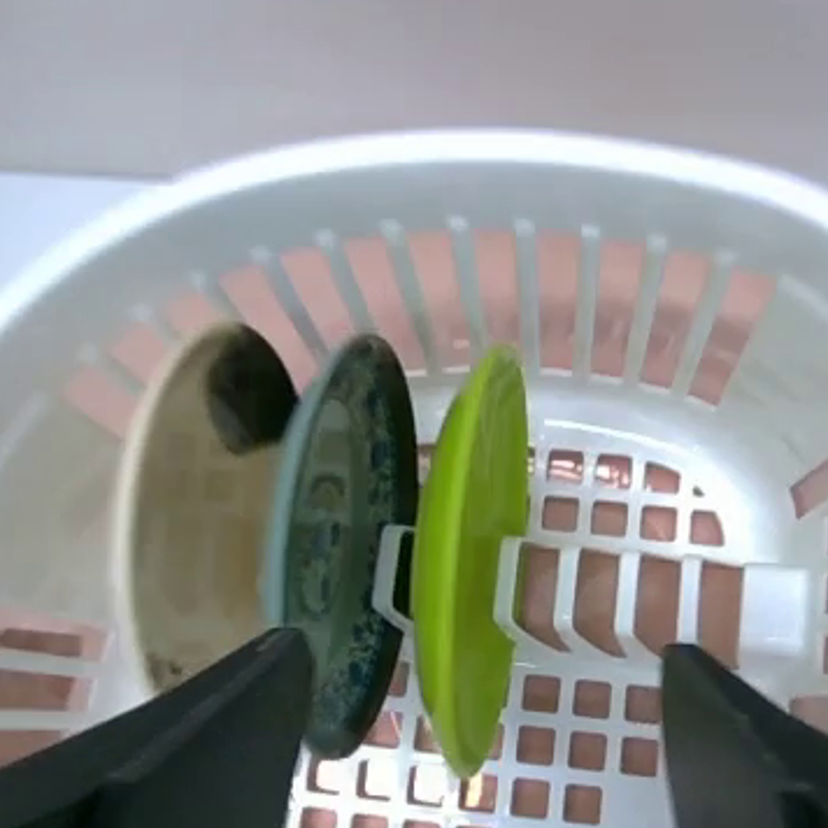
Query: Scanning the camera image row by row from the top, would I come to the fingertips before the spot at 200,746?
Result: Yes.
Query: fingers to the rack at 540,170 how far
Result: 0.181 m.
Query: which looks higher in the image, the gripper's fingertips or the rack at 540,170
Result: The rack at 540,170.
